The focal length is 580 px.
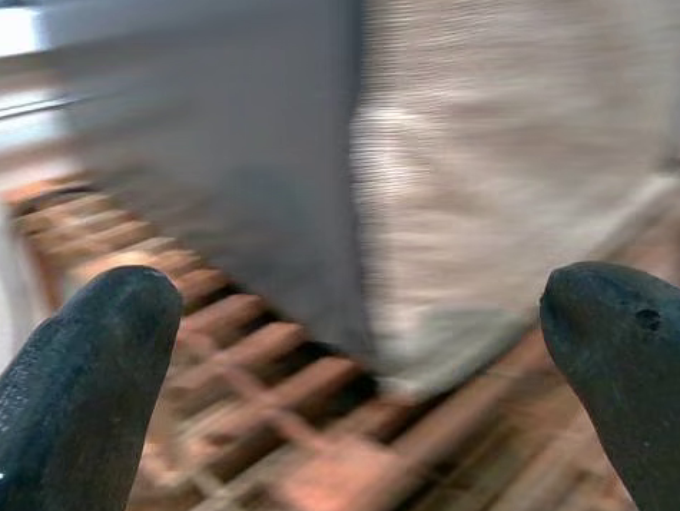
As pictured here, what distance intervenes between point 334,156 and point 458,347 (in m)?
0.12

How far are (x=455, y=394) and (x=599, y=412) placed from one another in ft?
0.85

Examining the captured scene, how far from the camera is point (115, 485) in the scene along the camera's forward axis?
0.244 ft

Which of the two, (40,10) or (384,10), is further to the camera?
(40,10)

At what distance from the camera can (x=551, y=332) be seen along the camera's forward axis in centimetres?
10.5

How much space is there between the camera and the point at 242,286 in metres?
0.44

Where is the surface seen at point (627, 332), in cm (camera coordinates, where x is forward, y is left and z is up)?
(8.0, -3.9, -1.1)

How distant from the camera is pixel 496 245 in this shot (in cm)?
29.7

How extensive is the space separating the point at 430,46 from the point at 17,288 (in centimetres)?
54.7

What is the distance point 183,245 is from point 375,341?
23.5 cm

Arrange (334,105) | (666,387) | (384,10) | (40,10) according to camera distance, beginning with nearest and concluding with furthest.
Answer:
(666,387)
(384,10)
(334,105)
(40,10)

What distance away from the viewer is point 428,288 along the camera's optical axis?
296 millimetres

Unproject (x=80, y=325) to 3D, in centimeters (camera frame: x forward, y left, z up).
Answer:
(7.2, 3.3, -0.9)

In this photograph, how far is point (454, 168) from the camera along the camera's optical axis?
0.26 metres

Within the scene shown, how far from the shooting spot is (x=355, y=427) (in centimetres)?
32.8

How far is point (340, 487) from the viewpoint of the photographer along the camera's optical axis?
29.5 centimetres

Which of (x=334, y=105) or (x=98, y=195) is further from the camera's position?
(x=98, y=195)

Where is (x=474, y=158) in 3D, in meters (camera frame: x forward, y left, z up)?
(0.264, -0.061, 0.045)

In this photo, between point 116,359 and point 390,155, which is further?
point 390,155

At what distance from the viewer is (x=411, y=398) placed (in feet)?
1.08

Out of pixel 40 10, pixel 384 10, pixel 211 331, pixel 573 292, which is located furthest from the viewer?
pixel 40 10

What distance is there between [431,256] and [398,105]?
7.9 centimetres

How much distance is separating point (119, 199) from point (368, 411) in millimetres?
345
